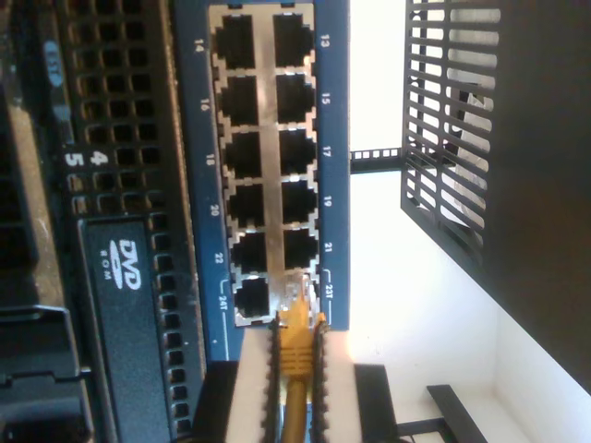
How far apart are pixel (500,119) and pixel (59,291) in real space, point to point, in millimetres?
~319 mm.
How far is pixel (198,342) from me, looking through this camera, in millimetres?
~152 mm.
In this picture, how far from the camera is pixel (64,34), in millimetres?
~120 mm.
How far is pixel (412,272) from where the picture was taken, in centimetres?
~315 cm.
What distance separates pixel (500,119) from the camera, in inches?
~15 in.
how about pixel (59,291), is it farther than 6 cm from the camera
Yes.
